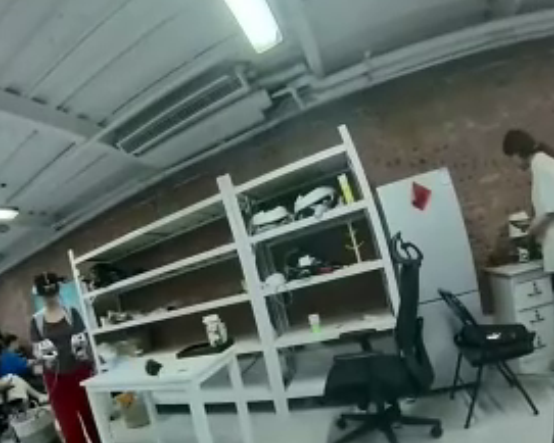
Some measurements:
### Work out how far the spot at (x=440, y=374) is from the camera's viewpoint. Report lengths in m.
2.17 m.

### Estimate the camera's range to the spot at (x=162, y=341). Report lengths in m.
3.36 m.

### Is the spot at (x=137, y=262) or is the spot at (x=411, y=148) the farther one from the camera?
The spot at (x=137, y=262).

### How far into the scene is the spot at (x=293, y=362), counting from the camera in m?
2.90 m.

### Given 1 m, is the spot at (x=109, y=364) nearer the camera than that?
Nope.

### Need depth of the spot at (x=160, y=425) from the camera. Report lengths in m.
2.39 m.

### Find the distance between the spot at (x=109, y=364) and the spot at (x=440, y=374). Report lengths in m.
3.25 m.

